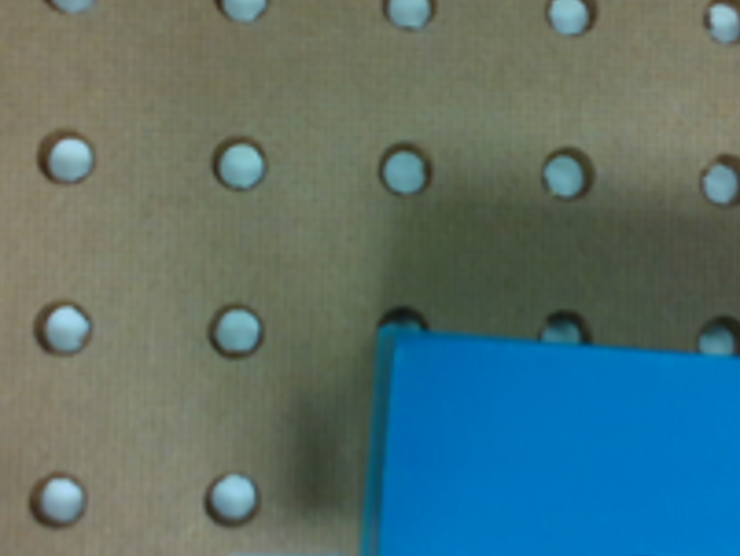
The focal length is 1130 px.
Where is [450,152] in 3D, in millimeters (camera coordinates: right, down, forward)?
(13, -19, 175)

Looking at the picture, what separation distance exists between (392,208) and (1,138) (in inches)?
2.32

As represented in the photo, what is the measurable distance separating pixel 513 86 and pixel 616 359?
5.2cm

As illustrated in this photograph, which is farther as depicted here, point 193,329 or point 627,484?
point 193,329

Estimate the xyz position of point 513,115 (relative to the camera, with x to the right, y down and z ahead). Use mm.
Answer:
(22, -25, 175)

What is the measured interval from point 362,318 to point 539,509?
44 mm

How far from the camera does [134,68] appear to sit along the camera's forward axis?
17.2 cm

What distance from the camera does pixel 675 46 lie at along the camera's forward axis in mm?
178

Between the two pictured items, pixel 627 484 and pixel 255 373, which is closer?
pixel 627 484

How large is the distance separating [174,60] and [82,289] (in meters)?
0.037

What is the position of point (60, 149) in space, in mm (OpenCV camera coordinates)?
(-47, -19, 172)

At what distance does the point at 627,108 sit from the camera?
0.177 meters

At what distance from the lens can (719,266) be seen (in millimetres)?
177

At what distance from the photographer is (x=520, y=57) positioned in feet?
0.577

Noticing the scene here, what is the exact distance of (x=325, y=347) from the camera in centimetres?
17.3

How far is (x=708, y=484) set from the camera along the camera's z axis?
0.144 meters

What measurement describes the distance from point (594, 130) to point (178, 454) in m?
0.081

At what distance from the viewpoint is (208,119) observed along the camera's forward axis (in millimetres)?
172

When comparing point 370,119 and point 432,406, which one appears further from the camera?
point 370,119

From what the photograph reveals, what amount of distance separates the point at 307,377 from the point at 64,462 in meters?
0.038

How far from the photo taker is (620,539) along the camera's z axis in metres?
0.144
